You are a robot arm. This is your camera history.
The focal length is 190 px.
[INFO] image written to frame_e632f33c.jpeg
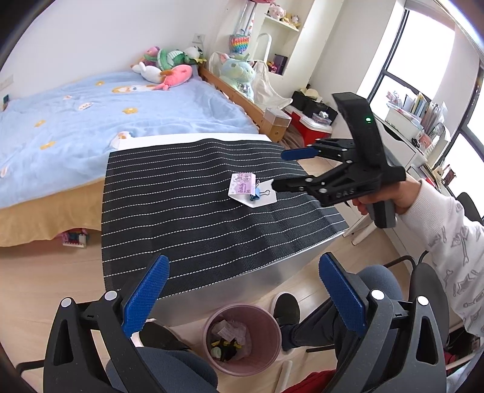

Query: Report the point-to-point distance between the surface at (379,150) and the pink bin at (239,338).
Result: ~25.1 inches
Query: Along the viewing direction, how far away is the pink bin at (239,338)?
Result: ~20.0 inches
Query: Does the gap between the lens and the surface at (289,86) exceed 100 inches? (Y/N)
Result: N
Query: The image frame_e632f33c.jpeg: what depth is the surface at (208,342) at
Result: ~18.8 inches
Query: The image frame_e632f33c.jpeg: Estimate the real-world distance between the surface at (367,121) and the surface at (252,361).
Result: ~24.6 inches
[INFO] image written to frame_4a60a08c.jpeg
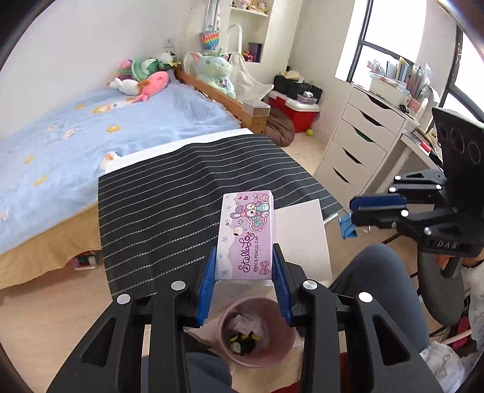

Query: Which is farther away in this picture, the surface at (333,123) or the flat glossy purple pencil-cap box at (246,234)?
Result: the surface at (333,123)
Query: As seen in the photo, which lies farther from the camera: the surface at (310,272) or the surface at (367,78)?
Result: the surface at (367,78)
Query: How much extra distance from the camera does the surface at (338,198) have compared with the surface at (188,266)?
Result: ~33.5 inches
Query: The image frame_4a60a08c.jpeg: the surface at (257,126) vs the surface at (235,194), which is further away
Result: the surface at (257,126)
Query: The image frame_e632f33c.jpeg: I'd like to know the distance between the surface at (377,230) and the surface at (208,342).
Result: ~55.3 inches
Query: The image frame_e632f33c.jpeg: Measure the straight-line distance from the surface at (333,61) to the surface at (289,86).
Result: ~22.5 inches
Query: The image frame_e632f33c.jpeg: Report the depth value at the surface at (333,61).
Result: ~48.8 inches
